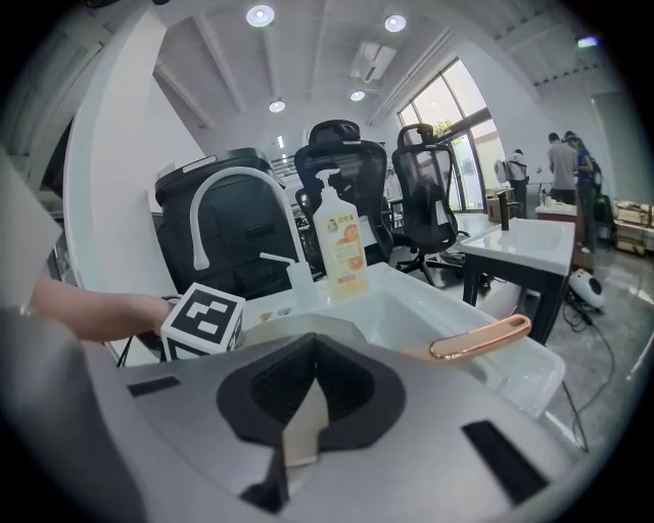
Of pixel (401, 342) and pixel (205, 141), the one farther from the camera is pixel (205, 141).
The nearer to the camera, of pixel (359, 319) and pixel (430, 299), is pixel (430, 299).
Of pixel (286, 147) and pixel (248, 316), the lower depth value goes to pixel (248, 316).
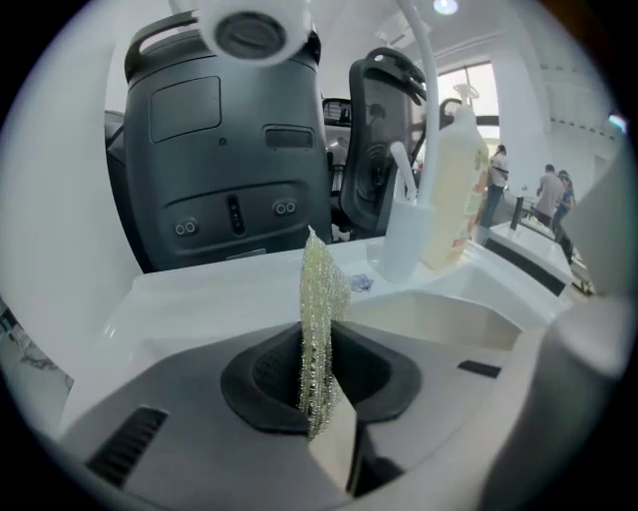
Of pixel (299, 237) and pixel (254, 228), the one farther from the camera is pixel (299, 237).
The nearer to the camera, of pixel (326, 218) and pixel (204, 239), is pixel (204, 239).
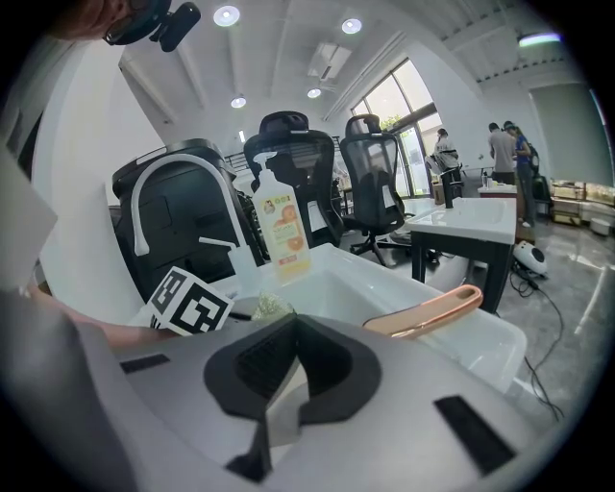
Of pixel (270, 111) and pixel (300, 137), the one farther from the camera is pixel (270, 111).
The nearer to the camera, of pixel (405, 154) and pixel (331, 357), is pixel (331, 357).
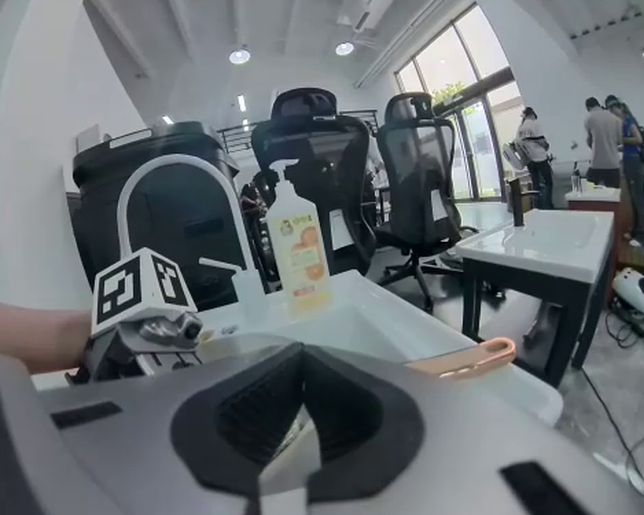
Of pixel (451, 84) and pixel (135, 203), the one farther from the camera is pixel (451, 84).
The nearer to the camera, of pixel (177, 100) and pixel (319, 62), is pixel (177, 100).
